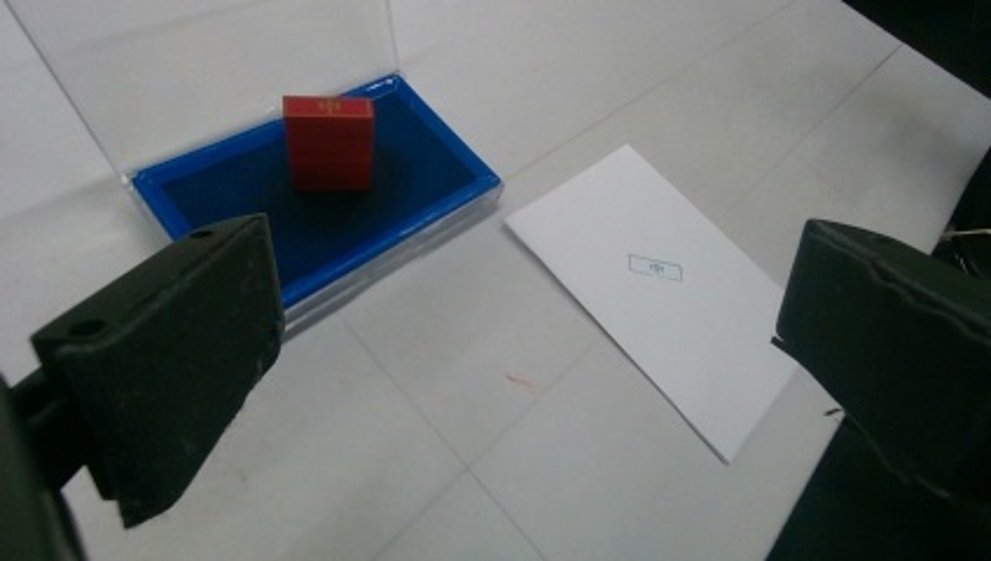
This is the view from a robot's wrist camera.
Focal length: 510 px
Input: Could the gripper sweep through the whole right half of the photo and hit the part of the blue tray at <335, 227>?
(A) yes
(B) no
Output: B
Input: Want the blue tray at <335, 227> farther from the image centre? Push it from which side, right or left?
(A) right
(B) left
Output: A
